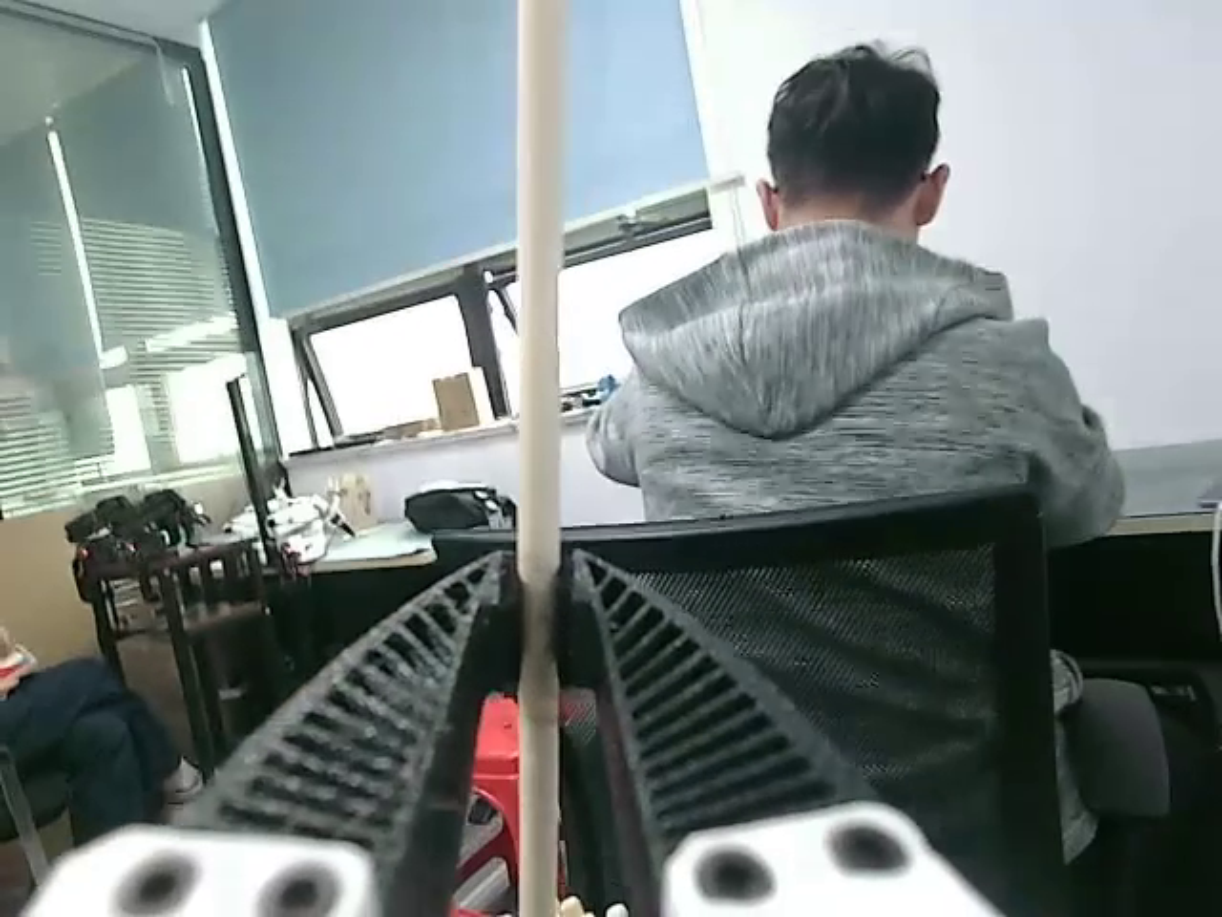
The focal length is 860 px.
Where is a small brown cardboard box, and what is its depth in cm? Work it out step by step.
Position in the image: (464, 405)
Edges: (456, 374), (468, 426)
Span in pixels = sqrt((468 - 456)**2 + (426 - 374)**2) = 53 px
Real span ~ 16.5 cm
Distance = focal length * real span / span in pixels = 860 * 16.5 / 53 = 267.7 cm
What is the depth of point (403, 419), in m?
2.87
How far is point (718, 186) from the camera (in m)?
2.26
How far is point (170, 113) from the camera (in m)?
3.08
